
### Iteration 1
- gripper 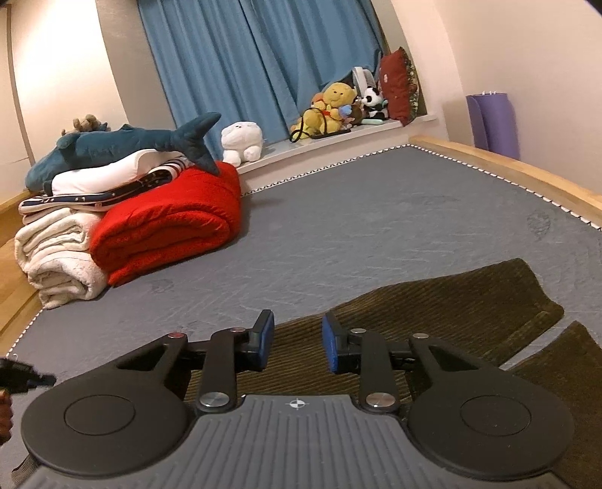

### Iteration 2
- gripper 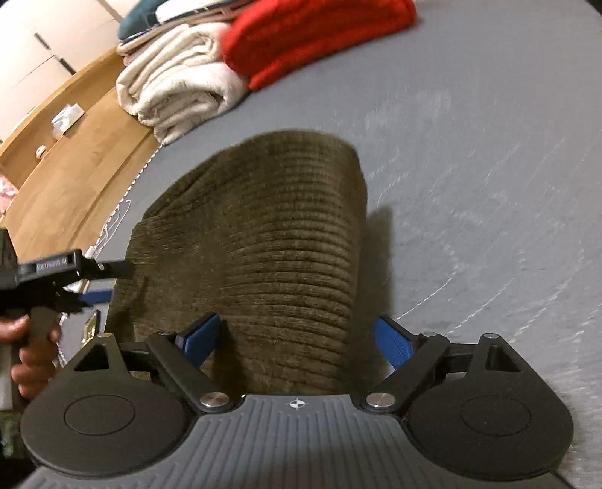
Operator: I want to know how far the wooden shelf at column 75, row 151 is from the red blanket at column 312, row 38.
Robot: 1.07 meters.
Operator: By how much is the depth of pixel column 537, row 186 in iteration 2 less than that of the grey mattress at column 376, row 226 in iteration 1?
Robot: 0.51 meters.
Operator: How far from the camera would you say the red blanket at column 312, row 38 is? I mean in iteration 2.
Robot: 0.68 meters.
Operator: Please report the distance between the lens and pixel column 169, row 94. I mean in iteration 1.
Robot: 1.71 meters.
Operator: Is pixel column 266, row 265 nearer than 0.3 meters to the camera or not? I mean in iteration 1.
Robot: No.
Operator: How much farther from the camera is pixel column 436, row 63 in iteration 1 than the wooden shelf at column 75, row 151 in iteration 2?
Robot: 0.24 meters.
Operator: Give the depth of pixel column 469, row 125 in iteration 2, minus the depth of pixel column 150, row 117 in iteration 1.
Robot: -1.19 meters.
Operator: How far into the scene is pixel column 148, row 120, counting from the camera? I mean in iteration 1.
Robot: 1.43 meters.
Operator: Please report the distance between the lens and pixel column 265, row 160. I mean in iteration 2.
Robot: 0.16 meters.
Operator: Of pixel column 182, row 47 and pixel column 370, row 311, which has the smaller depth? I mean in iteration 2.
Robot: Pixel column 370, row 311.
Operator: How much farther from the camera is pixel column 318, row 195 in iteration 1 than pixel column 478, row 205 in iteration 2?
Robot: 0.86 meters.
